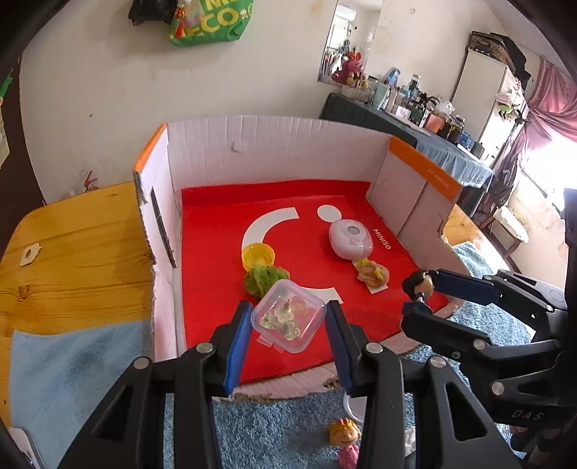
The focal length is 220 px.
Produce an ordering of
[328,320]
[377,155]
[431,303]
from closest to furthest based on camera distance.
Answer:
[328,320], [431,303], [377,155]

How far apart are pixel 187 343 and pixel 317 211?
0.696 ft

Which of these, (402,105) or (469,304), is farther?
(402,105)

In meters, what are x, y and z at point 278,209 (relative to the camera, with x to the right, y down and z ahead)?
(-0.013, -0.050, 0.267)

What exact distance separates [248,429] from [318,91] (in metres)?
1.380

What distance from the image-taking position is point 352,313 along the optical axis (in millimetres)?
184

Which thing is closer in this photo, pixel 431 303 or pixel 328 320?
pixel 328 320

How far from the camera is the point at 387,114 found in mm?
881

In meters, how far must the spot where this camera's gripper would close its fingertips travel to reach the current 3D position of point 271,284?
0.038

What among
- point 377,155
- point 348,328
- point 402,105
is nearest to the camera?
point 348,328

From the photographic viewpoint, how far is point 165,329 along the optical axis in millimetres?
123

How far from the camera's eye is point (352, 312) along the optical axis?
0.184m

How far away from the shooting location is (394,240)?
26.4 centimetres

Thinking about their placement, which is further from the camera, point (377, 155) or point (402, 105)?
point (402, 105)

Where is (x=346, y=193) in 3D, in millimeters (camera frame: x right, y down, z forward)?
(82, -81, 304)

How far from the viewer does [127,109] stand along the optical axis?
693mm

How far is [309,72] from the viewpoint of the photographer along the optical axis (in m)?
0.912

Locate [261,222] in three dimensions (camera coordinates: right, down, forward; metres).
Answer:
(-0.031, -0.031, 0.247)

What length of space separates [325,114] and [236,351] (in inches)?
52.46

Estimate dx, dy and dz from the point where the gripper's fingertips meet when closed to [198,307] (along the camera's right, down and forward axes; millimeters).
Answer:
(-74, 13, 36)

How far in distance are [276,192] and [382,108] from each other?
3.555 ft

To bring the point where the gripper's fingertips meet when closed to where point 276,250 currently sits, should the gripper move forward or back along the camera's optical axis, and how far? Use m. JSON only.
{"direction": "forward", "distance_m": 0.092}

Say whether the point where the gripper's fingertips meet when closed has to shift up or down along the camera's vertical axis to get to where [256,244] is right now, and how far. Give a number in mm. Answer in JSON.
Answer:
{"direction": "up", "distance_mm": 40}

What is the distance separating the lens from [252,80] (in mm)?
862

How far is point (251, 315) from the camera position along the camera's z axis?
10.8 cm

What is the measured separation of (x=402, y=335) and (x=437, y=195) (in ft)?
0.518

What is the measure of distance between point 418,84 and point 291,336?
5.414 feet
